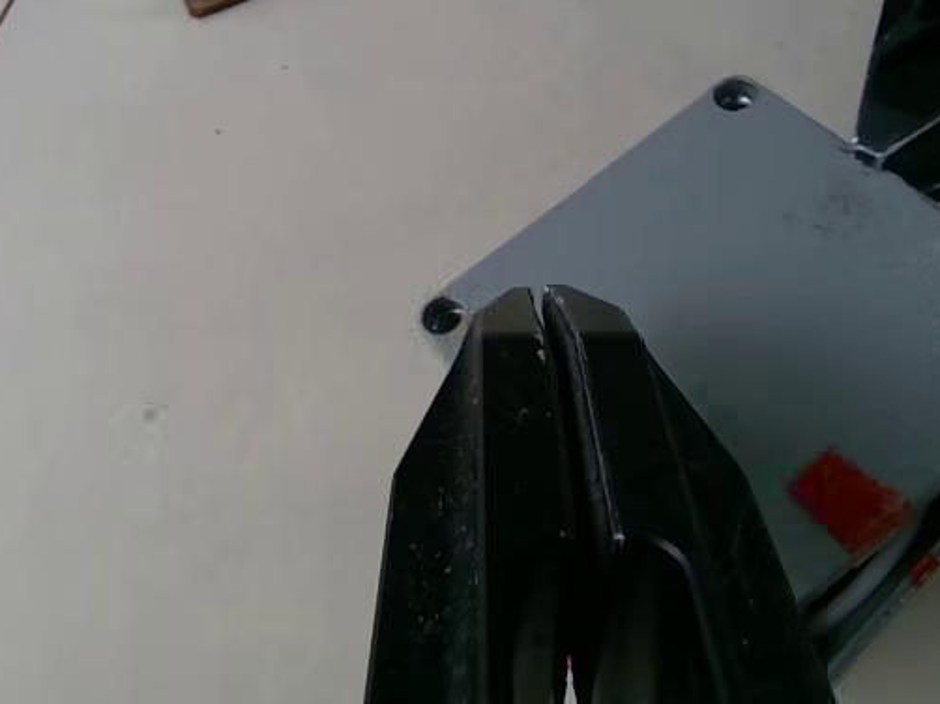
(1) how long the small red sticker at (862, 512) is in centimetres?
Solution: About 1.3 centimeters
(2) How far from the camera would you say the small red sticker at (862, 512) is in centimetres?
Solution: About 9.5 centimeters
